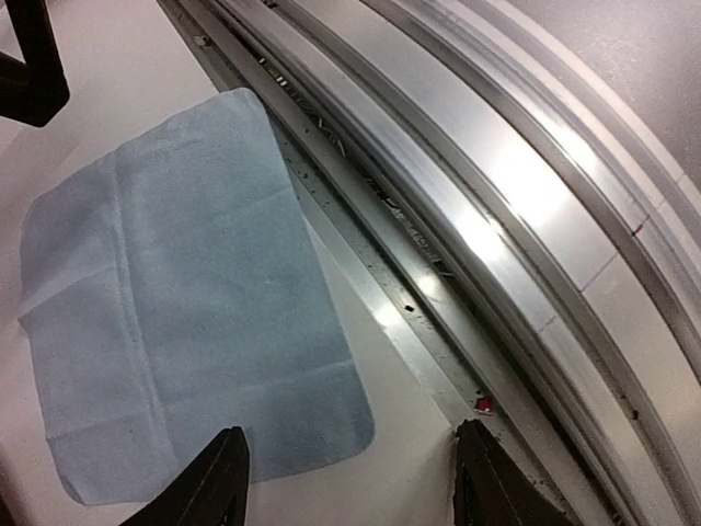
[request] Is 5 centimeters more than the distance from the fingertips to the light-blue cloth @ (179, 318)? Yes or no?
[reply] no
